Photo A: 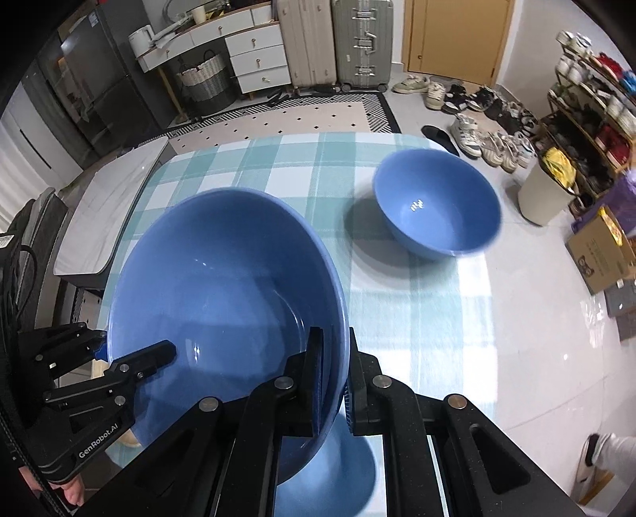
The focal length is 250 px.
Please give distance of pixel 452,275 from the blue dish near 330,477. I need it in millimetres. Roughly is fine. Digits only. 299
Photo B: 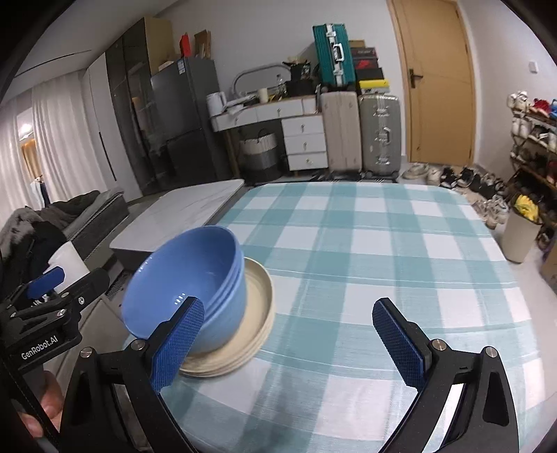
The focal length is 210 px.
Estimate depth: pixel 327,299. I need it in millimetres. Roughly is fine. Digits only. 305
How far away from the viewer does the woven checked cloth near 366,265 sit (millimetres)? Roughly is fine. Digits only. 346
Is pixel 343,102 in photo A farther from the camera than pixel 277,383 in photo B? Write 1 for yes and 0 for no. 1
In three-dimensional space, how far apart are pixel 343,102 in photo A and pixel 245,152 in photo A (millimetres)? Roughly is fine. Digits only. 1159
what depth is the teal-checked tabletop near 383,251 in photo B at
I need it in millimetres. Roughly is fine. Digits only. 364
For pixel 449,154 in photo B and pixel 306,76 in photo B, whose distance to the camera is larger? pixel 449,154 in photo B
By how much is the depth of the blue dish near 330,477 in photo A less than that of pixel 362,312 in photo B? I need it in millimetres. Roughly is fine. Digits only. 74
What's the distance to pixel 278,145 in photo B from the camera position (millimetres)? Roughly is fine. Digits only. 1910
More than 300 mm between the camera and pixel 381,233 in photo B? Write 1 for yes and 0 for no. 1
